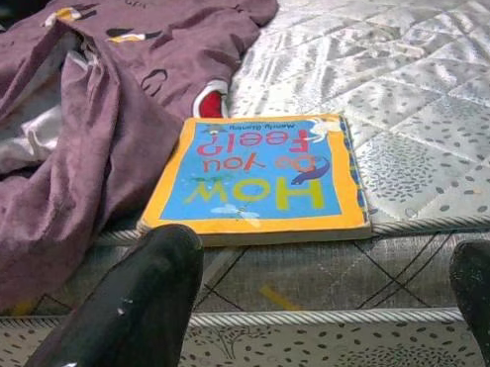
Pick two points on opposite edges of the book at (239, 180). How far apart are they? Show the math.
Actual size ≈ 16.3 cm
Opposite edges: (157, 183), (358, 177)
Size in pixels = √((358 − 157)² + (183 − 177)²) = 201 px
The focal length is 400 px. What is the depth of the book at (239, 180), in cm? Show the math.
Distance = focal length × actual size / size in pixels = 400 × 16.3 / 201 = 32.4 cm
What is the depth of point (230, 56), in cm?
55.4
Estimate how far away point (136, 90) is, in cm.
36.2
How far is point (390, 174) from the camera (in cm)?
33.9
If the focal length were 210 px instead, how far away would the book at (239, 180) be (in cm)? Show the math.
Distance = focal length × actual size / size in pixels = 210 × 16.3 / 201 = 17.0 cm
